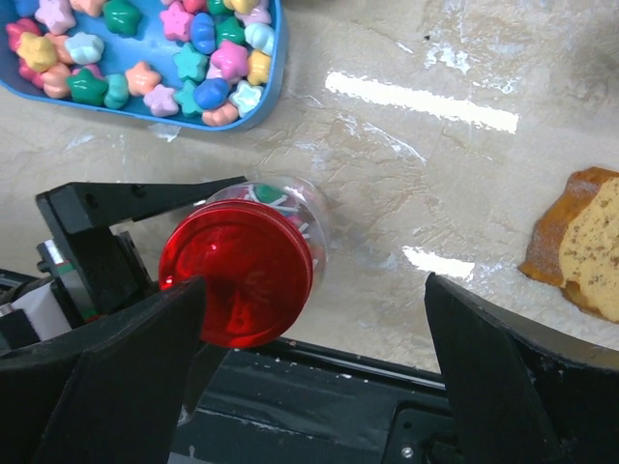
From where this photo was taken, how far away is the lid at (238,285)?
[a] 0.106 m
[b] 0.227 m
[c] 0.155 m
[c] 0.155 m
How far does the brown doughnut at (580,242) lie from the point of view of this shot?
[a] 0.167 m
[b] 0.360 m
[c] 0.114 m
[d] 0.245 m
[d] 0.245 m
Would you say the blue tray at (145,58) lies more than 0.4 m from where the camera is?
[a] No
[b] Yes
[a] No
